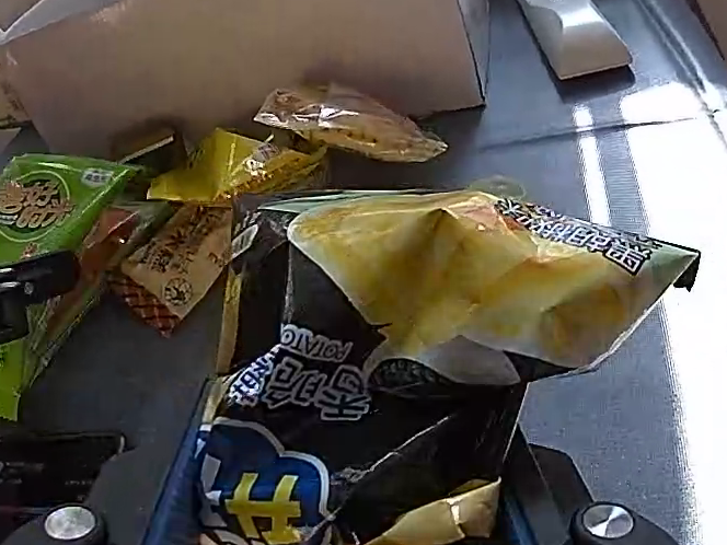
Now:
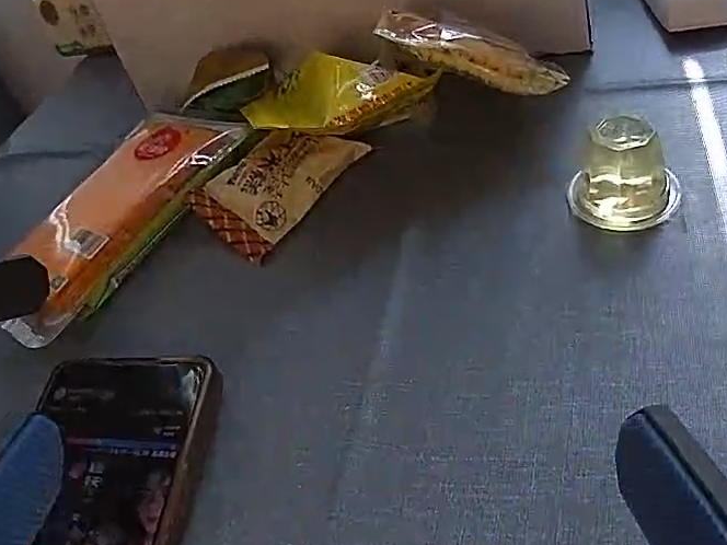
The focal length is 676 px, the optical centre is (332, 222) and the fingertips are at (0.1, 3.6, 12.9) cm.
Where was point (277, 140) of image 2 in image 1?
[184, 218]
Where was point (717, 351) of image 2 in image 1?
[586, 389]
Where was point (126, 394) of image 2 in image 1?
[54, 466]
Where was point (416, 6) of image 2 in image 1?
[308, 79]
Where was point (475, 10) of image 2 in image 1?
[366, 78]
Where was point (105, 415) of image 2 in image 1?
[38, 485]
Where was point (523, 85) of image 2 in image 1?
[403, 155]
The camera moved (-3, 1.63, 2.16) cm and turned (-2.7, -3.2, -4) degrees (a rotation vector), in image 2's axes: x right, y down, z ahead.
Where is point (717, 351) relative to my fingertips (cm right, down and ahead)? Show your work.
Same point in image 1: (586, 389)
Lens distortion: too large to triangulate
Depth by eye ≈ 18.9 cm
Right of the camera ≈ 12.4 cm
Down from the camera ≈ 4.2 cm
From the fingertips = (right, down, depth) − fingertips = (12.4, 4.2, 18.9) − (0.1, 3.6, 12.9) = (12.3, 0.6, 6.0) cm
Between the fingers? no
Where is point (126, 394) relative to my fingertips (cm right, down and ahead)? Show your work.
Same point in image 1: (54, 466)
Lens distortion: too large to triangulate
Depth by eye ≈ 23.4 cm
Right of the camera ≈ -7.6 cm
Down from the camera ≈ 6.3 cm
From the fingertips = (right, down, depth) − fingertips = (-7.6, 6.3, 23.4) − (0.1, 3.6, 12.9) = (-7.7, 2.7, 10.5) cm
Between the fingers? no
